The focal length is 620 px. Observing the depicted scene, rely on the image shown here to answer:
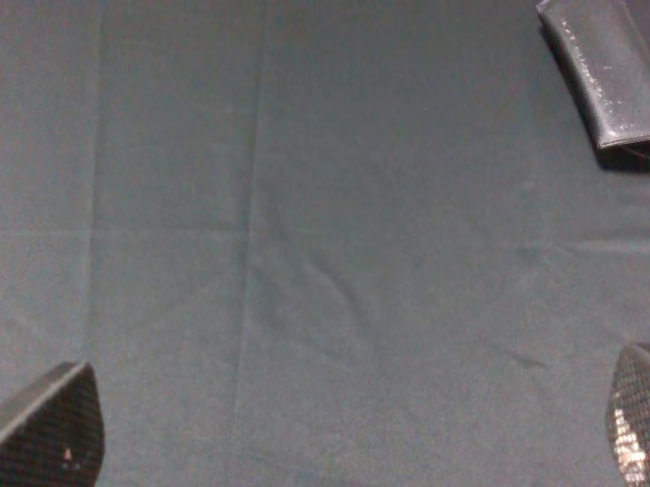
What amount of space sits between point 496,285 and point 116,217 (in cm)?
25.3

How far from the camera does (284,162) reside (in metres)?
0.446

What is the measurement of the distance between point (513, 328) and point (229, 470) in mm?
190

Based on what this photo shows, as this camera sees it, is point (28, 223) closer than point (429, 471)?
No

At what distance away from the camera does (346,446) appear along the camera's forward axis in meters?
0.340

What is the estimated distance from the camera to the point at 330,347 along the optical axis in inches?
14.59

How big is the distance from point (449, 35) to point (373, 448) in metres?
0.360

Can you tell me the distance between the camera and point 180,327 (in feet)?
1.217

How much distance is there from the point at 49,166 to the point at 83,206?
4.4cm

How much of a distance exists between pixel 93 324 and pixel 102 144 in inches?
5.54

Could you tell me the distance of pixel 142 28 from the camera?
0.512 m

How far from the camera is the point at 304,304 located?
38.5 centimetres

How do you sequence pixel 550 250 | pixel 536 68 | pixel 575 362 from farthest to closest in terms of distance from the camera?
1. pixel 536 68
2. pixel 550 250
3. pixel 575 362

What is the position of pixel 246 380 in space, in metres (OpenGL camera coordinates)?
(-0.045, -0.081, -0.356)

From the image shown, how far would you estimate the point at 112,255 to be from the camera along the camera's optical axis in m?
0.394

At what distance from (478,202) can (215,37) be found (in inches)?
10.04

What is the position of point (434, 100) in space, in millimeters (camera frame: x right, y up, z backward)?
(87, 110, -491)

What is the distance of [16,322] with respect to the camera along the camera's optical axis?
36.6 centimetres

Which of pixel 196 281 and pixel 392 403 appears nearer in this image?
pixel 392 403

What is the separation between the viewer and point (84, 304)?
0.375m

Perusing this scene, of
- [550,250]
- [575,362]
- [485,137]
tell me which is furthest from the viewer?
[485,137]

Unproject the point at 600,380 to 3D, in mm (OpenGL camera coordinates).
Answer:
(165, -84, -371)
